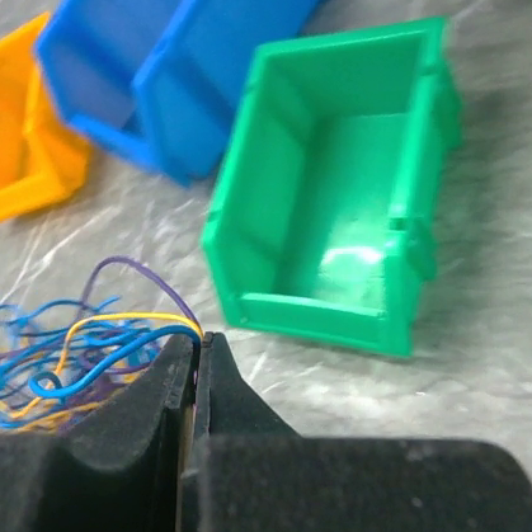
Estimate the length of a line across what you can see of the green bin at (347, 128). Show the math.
Actual size: about 18.3 cm
Edge pixels: (303, 336), (361, 29)
Apparent size = sqrt((361 - 303)^2 + (336 - 29)^2) = 312 px
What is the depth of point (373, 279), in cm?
34.9
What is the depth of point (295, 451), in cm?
3.3
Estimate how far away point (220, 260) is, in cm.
33.3
